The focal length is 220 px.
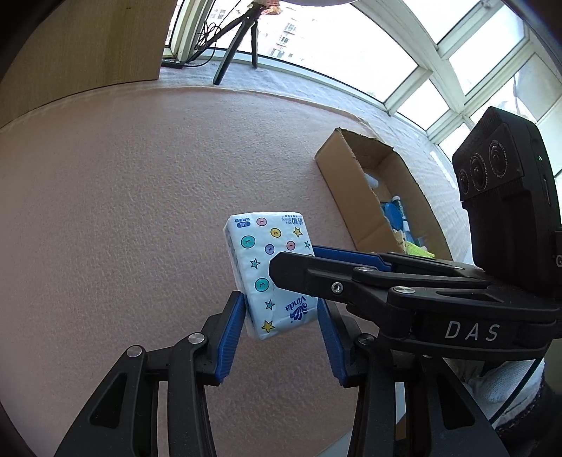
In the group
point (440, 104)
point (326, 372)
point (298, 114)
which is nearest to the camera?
point (326, 372)

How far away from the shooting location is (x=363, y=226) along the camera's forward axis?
0.821ft

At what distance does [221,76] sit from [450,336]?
0.457m

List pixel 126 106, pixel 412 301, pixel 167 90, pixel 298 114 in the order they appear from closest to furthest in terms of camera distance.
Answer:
pixel 412 301
pixel 126 106
pixel 167 90
pixel 298 114

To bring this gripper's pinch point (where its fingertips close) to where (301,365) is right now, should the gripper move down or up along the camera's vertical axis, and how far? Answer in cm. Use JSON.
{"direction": "down", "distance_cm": 7.9}

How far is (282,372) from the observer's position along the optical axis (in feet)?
0.536

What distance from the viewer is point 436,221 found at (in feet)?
0.997

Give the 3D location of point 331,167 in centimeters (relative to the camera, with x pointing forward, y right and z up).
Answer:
(28.7, 6.8, 10.1)

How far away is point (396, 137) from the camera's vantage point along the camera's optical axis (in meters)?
0.652

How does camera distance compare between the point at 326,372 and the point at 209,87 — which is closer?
the point at 326,372

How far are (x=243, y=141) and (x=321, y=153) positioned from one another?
11.5 cm

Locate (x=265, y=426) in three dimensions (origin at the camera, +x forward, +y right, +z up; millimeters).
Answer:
(133, -15, -157)

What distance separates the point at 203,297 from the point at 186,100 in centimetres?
29.4

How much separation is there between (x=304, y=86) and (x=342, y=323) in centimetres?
61.5

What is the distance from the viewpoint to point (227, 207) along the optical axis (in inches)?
8.37

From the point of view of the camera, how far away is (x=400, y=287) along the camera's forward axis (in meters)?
0.063

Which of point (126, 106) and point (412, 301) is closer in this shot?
point (412, 301)

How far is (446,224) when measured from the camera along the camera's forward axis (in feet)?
1.713

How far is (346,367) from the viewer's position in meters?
0.065

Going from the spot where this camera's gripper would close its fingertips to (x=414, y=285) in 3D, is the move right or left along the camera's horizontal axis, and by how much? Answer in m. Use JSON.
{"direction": "right", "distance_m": 0.050}

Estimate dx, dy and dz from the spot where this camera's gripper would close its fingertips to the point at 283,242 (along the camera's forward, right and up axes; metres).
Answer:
(0.001, 0.001, 0.034)

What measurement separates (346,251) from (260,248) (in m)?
0.058

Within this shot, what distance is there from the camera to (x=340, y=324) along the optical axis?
0.089 meters

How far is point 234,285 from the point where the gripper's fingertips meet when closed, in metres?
0.066

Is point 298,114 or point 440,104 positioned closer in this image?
point 298,114

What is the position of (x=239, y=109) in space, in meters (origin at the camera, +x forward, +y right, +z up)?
(0.299, -0.070, 0.210)

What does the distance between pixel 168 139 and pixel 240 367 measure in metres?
0.257
